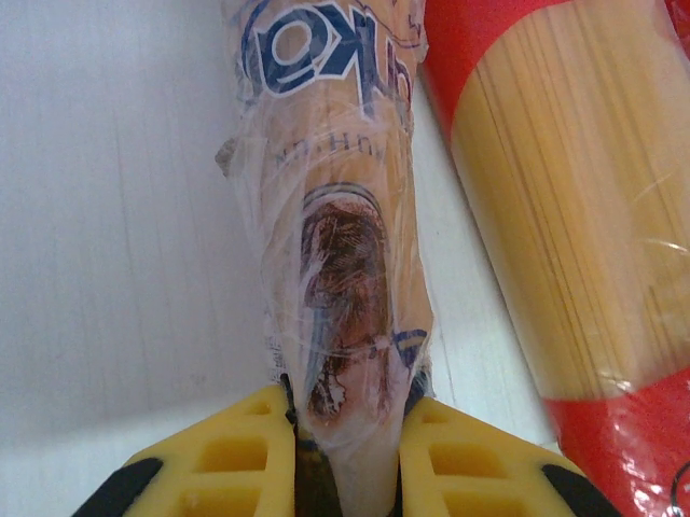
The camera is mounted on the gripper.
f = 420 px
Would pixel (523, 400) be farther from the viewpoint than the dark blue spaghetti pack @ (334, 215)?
yep
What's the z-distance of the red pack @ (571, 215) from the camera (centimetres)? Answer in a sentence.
The distance from the camera to the red pack @ (571, 215) is 12.3 centimetres.
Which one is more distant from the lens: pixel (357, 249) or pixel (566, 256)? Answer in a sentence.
Measured from the camera, the farther of pixel (357, 249) and pixel (566, 256) is pixel (566, 256).
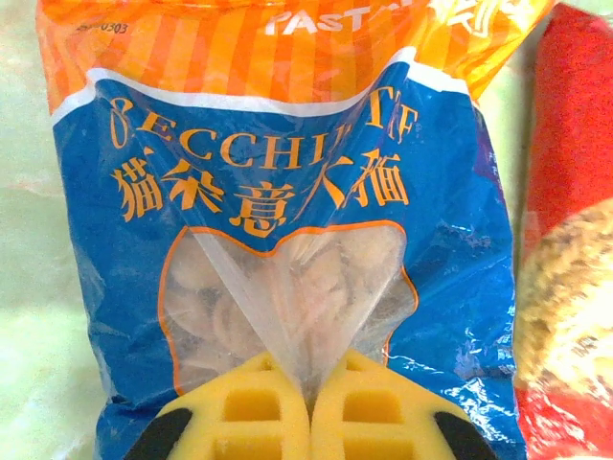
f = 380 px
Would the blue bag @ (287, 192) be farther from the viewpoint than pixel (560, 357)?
nope
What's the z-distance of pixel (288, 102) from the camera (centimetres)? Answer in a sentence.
The distance from the camera to pixel (288, 102) is 13.4 centimetres.
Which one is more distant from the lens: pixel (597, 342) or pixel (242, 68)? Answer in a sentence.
Measured from the camera, the farther of pixel (597, 342) and pixel (242, 68) is pixel (597, 342).
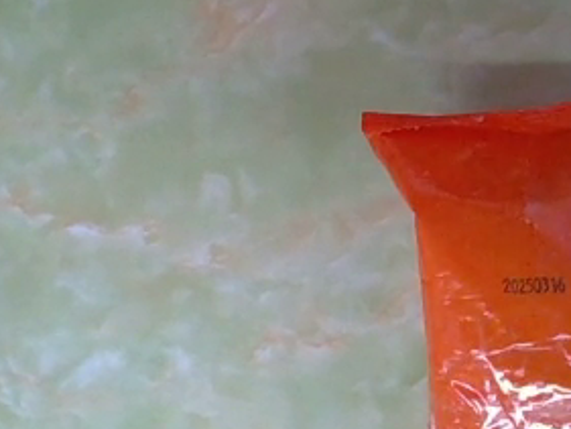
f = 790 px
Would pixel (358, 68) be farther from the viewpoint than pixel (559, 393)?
yep
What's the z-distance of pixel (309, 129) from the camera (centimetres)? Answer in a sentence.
The distance from the camera to pixel (309, 129) is 30.8 centimetres.
